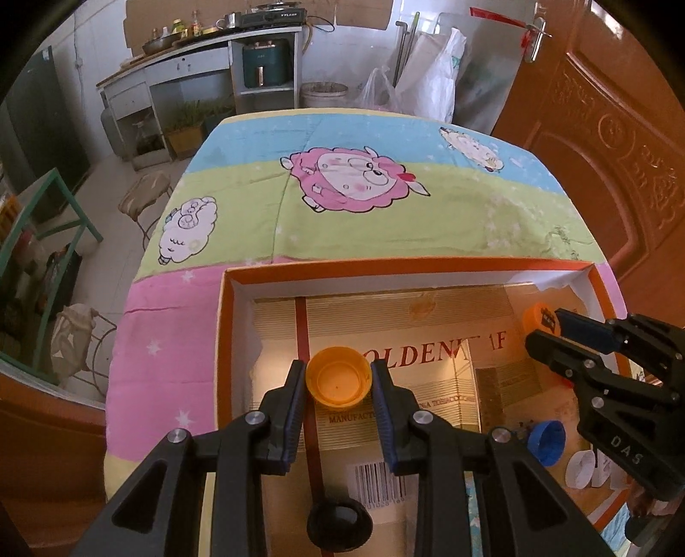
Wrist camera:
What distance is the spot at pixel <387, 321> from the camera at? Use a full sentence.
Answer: The spot at pixel <387, 321> appears at a camera distance of 6 inches.
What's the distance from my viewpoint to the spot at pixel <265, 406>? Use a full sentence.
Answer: The distance between the lens and the spot at pixel <265, 406> is 3 inches.
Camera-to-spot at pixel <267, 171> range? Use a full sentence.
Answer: By my estimate, the spot at pixel <267, 171> is 9 inches from the camera.
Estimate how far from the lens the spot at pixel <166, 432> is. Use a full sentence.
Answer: The distance between the lens and the spot at pixel <166, 432> is 4 inches.
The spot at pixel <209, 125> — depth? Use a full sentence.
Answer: Looking through the camera, the spot at pixel <209, 125> is about 46 inches away.
